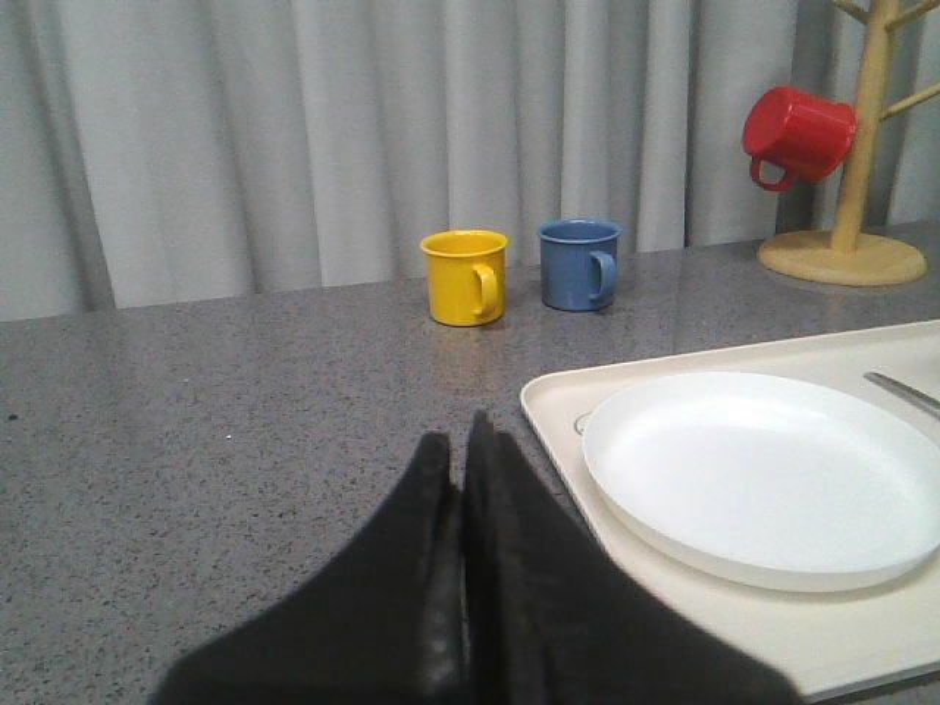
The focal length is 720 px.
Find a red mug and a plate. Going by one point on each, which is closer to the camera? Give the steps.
Red mug: pixel (798, 131), depth: about 65.8 cm
Plate: pixel (779, 483), depth: about 39.6 cm
Comparison: 39.6 < 65.8
Answer: plate
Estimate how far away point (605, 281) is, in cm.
63.0
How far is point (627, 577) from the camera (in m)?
0.076
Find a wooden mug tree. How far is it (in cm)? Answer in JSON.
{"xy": [840, 256], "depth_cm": 72.9}
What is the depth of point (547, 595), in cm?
7.2
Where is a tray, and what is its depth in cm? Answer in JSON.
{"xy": [837, 642], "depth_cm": 29.6}
